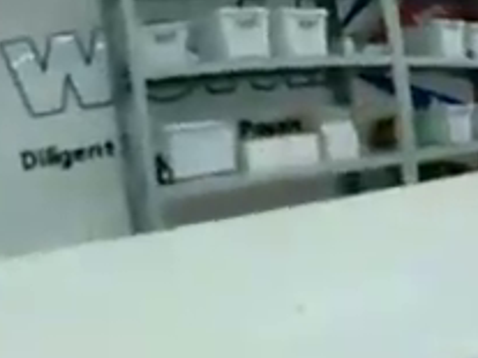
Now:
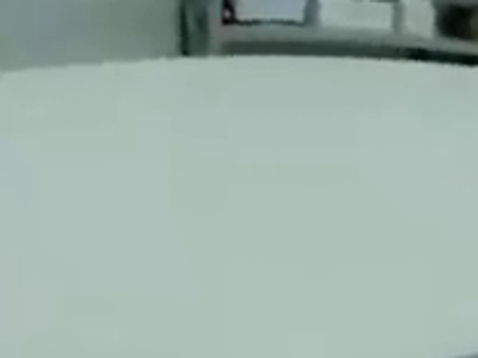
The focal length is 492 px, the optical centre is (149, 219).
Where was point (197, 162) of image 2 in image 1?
[92, 330]
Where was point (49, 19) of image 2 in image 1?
[11, 197]
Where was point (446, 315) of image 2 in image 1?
out of view
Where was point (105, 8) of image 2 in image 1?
[59, 180]
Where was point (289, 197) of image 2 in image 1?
[136, 345]
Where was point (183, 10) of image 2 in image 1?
[127, 175]
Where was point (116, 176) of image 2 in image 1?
[45, 343]
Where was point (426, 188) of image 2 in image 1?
[226, 326]
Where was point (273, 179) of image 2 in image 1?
[132, 335]
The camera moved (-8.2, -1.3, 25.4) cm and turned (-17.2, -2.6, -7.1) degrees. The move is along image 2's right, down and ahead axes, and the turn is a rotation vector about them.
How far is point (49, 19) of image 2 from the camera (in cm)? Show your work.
In image 1: (11, 197)
Lens distortion: too large to triangulate
Estimated depth ≈ 221.7 cm
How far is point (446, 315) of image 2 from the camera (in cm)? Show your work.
In image 1: out of view, so can't triangulate
Estimated depth ≈ 18.0 cm
